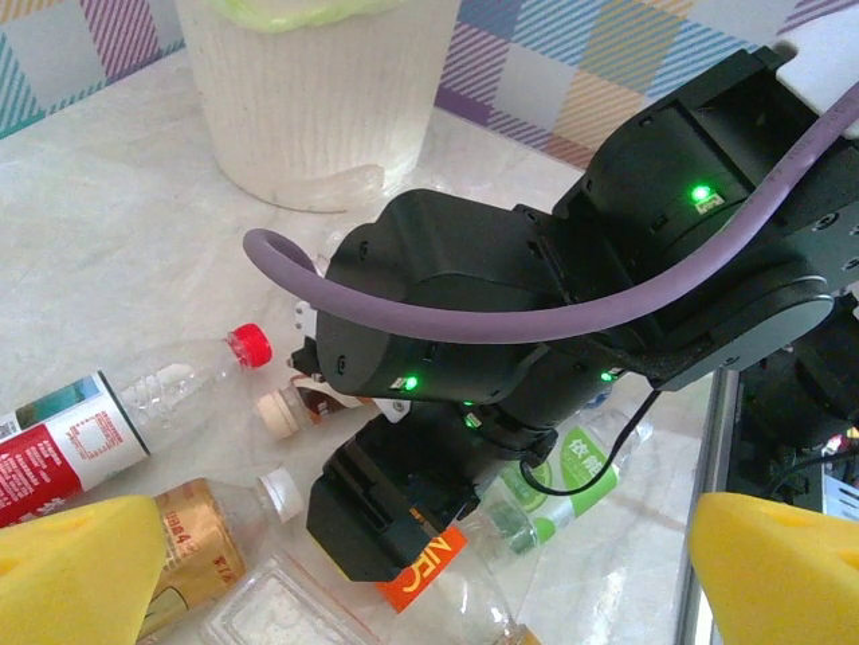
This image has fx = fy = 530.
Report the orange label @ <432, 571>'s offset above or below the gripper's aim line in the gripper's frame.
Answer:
Down 172 millimeters.
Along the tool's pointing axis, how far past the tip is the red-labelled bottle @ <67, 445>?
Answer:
~163 millimeters.
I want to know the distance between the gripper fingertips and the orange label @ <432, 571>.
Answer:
~215 millimeters.
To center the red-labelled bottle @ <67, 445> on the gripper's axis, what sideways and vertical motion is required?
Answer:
Left 197 millimeters, down 115 millimeters.
